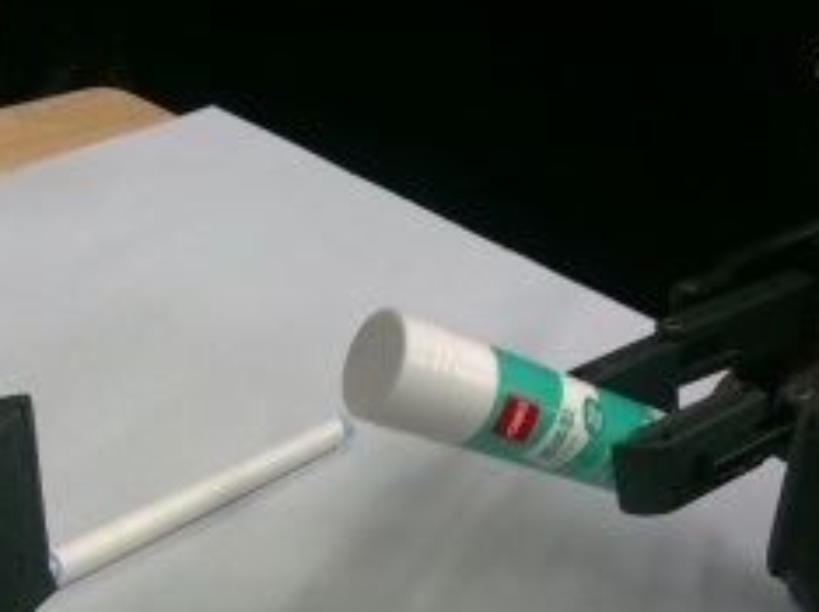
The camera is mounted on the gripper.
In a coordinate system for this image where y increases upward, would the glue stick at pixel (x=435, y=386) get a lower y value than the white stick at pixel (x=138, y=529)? No.
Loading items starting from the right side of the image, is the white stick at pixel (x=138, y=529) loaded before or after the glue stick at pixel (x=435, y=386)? After.
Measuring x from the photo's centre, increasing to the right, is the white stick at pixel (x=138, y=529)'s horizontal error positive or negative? Negative.
